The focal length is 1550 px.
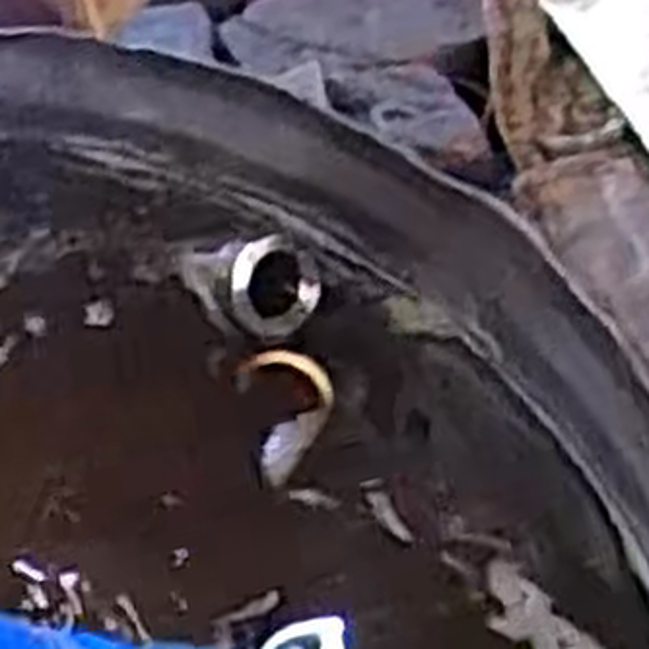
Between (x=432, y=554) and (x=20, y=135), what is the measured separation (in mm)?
229

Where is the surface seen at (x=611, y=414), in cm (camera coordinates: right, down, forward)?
(9.3, 3.0, 51.4)

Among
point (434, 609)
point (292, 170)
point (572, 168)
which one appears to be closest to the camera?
point (434, 609)

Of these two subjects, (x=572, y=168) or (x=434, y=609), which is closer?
(x=434, y=609)

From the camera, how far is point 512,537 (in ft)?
1.668

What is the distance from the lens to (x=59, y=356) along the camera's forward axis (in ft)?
1.783

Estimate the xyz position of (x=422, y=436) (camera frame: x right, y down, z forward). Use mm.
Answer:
(33, 38, 531)

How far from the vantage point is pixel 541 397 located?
54.3 centimetres

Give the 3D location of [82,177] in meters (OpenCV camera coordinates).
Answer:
(-0.093, -0.057, 0.594)

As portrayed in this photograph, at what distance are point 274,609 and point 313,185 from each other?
160 mm

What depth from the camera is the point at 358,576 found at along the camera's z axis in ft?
1.636

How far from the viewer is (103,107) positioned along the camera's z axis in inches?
22.79

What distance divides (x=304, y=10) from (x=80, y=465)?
0.610 m

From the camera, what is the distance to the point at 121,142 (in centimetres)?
58.7

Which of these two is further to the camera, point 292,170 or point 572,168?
point 572,168

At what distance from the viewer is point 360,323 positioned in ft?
1.837

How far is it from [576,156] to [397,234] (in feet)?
1.611

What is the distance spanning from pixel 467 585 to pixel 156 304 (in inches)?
6.09

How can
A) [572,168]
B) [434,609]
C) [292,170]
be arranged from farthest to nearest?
[572,168], [292,170], [434,609]

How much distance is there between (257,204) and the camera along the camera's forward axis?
58.4 centimetres

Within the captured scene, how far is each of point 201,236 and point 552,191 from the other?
18.75 inches

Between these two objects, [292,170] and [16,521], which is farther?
[292,170]

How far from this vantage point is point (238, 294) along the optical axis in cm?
55.8
